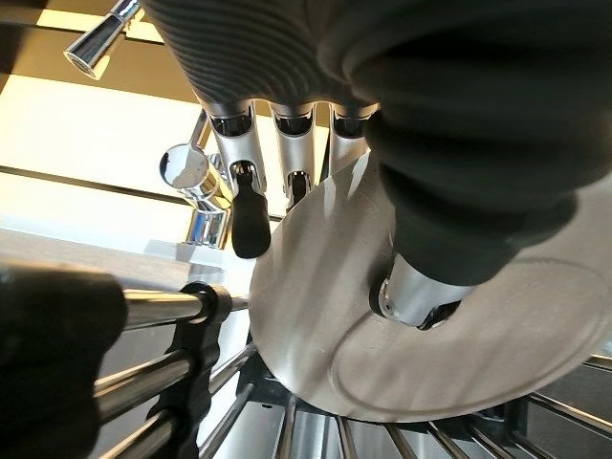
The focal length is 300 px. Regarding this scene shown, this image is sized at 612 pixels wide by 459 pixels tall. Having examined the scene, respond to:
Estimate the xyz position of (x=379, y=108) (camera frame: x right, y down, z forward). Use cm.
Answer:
(1.4, -2.9, 6.4)

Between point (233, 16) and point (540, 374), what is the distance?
0.19 meters

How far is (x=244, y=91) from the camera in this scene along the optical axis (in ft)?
0.29

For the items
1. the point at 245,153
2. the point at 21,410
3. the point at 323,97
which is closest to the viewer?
the point at 21,410

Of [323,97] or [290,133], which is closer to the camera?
[323,97]

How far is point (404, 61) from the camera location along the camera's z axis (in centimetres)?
4.9

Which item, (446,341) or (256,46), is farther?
(446,341)

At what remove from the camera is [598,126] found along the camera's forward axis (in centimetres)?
4.5

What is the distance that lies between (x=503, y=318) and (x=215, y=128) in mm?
153

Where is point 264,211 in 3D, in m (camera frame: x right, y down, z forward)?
(-0.020, -0.015, 0.125)

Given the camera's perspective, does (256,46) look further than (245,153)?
No

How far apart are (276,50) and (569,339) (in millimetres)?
178

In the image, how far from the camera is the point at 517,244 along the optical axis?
0.06 m

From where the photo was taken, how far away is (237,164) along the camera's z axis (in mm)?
125

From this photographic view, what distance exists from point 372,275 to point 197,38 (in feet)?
0.32

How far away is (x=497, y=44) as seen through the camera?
0.04m

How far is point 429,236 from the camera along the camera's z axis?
0.07 metres

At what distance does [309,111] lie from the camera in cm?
12.4

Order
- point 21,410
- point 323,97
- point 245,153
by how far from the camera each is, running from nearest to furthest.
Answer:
point 21,410 → point 323,97 → point 245,153

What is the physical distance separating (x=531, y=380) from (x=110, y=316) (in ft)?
0.61

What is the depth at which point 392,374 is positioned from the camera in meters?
0.15

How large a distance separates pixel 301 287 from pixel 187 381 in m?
0.06

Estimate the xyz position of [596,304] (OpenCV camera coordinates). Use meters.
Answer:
(0.132, 0.027, 0.138)
